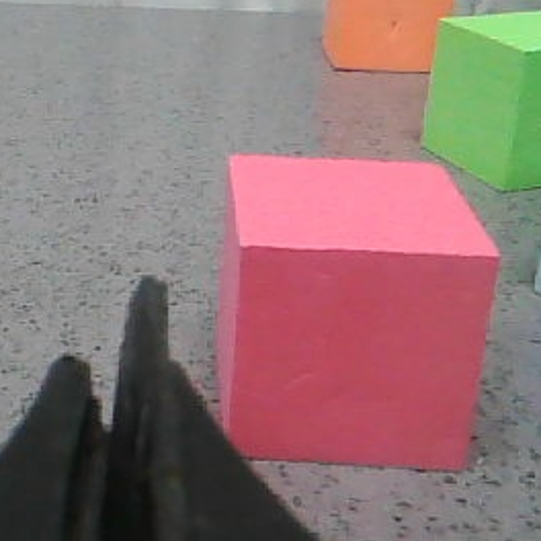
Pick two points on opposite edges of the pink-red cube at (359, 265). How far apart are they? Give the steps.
Physical span: about 8.2 cm
Edges: (348, 461), (366, 160)
Apparent span = sqrt((366 - 348)^2 + (461 - 160)^2) = 302 px
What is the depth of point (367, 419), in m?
0.249
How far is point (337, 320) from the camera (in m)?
0.240
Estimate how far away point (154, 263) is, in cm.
35.7
